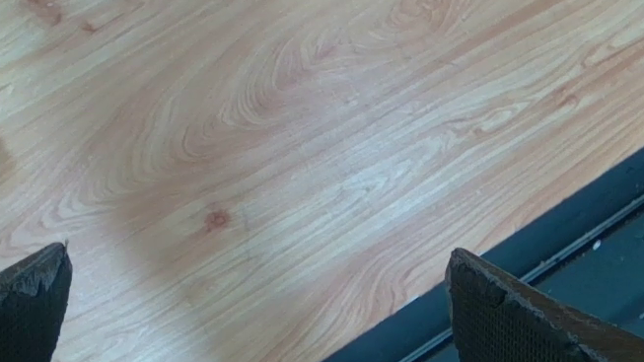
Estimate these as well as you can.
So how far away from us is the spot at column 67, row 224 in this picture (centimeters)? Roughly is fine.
38cm.
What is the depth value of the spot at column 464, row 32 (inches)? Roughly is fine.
17in.
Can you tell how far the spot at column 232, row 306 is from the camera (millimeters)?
405mm.
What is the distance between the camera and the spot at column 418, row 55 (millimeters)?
433mm.
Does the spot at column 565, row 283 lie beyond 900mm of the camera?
No.
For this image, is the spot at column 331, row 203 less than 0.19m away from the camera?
No.
